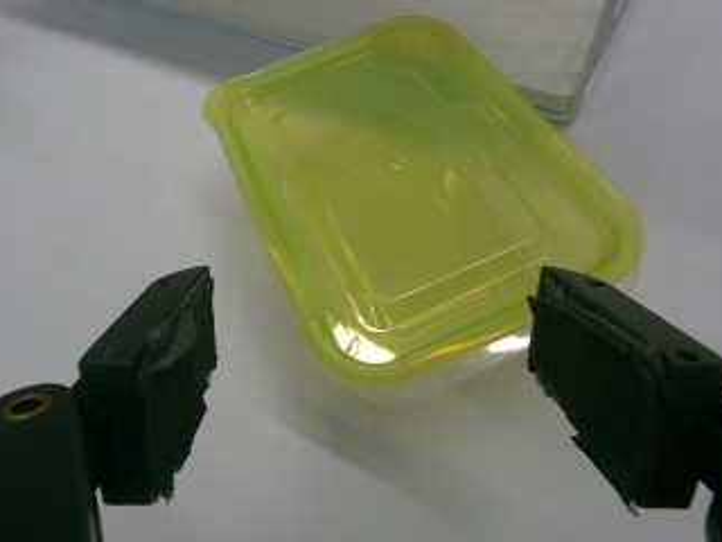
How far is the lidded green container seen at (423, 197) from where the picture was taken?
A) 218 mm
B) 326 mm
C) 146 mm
A
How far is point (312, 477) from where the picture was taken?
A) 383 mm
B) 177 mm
B
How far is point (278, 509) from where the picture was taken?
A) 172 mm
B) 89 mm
A
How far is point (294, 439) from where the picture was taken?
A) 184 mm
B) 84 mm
A
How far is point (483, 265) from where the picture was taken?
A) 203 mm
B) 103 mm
A
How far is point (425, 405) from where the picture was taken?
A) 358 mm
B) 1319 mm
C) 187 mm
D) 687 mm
C
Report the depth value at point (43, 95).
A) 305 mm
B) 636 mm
A
